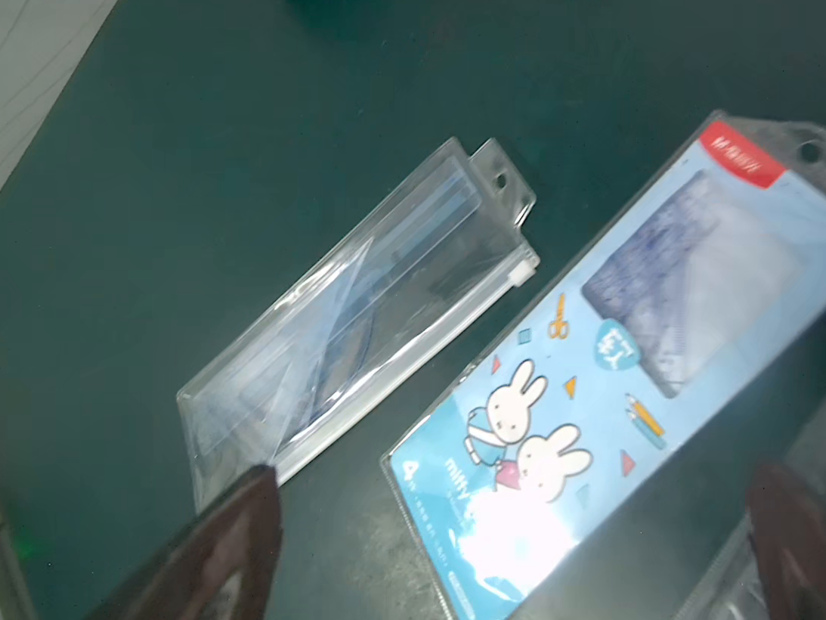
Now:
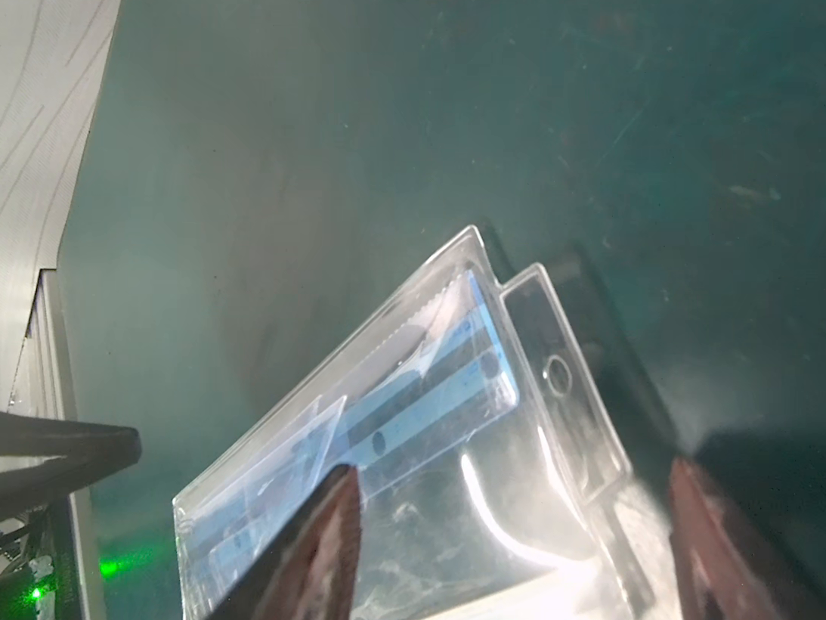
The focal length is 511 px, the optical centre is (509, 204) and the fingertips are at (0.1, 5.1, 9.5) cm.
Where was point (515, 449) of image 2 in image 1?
[481, 222]
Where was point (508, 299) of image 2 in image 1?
[474, 159]
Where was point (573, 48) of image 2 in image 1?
[504, 58]
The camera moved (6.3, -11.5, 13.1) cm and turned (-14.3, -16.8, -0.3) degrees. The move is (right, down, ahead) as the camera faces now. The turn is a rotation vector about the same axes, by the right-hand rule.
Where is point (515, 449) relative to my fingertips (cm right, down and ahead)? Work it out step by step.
Same point in image 1: (481, 222)
Lens distortion: small
Without the rotation = (481, 222) rotated by (14.3, 16.8, 0.3) degrees = (635, 91)
Shift in y = 91 - 449 = -358 px
Pixels from centre = 91 - 204 = -113 px
Depth = (focal length * move down - pixels from centre * move ahead) / shift = (511 * (-11.5) - (-113) * 13.1) / (-358) = (-5876.5 - (-1480.3)) / (-358) = -4396.2 / (-358) = 12.3 cm
Right of the camera ~ 0.1 cm
Down from the camera ~ 5.5 cm
Offset = (right, down, depth) - fingertips = (0.1, 5.5, 12.3) - (0.1, 5.1, 9.5) = (0.0, 0.4, 2.8) cm
Is that point where the fingertips would close? no
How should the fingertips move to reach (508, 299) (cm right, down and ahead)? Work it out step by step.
Same point in image 1: (474, 159)
Lens distortion: small
Without the rotation = (474, 159) rotated by (14.3, 16.8, 0.3) degrees = (630, 21)
Shift in y = 21 - 299 = -278 px
Pixels from centre = 21 - 204 = -183 px
Depth = (focal length * move down - pixels from centre * move ahead) / shift = (511 * (-11.5) - (-183) * 13.1) / (-278) = (-5876.5 - (-2397.3)) / (-278) = -3479.2 / (-278) = 12.5 cm
Right of the camera = (x - centre x) * depth / focal length = (508 - 509) * 12.5 / 511 = 0.0 cm
Down from the camera = (y - centre y) * depth / focal length = (299 - 204) * 12.5 / 511 = 2.3 cm
Offset = (right, down, depth) - fingertips = (0.0, 2.3, 12.5) - (0.1, 5.1, 9.5) = (-0.1, -2.8, 3.0) cm
Is that point where the fingertips would close? no
